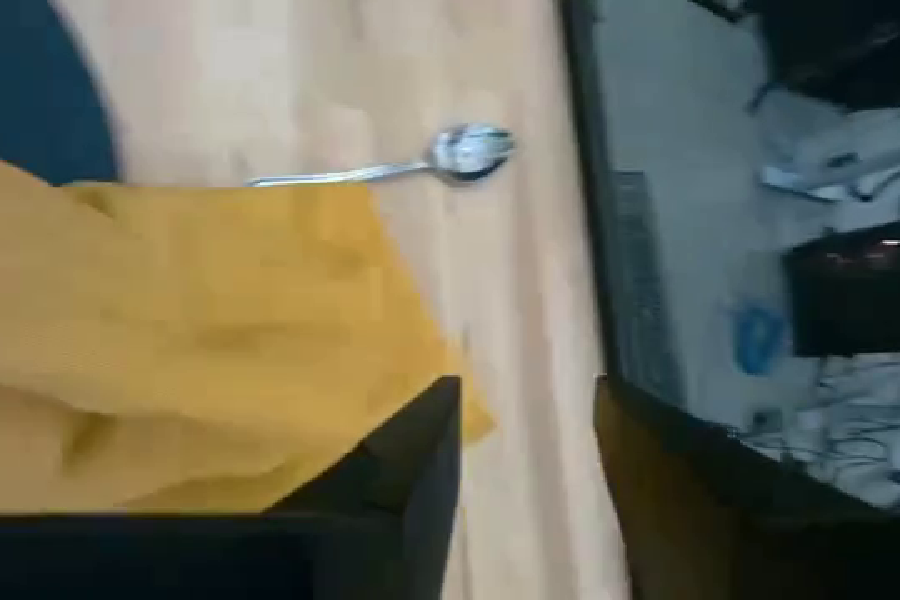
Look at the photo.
Input: How far off is the spoon from the hand's fingertips?
Output: Distance from the fingertips to the spoon: 27.3 centimetres.
Input: How far off is the cloth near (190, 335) from the hand's fingertips?
Output: Distance from the fingertips to the cloth: 21.0 centimetres.
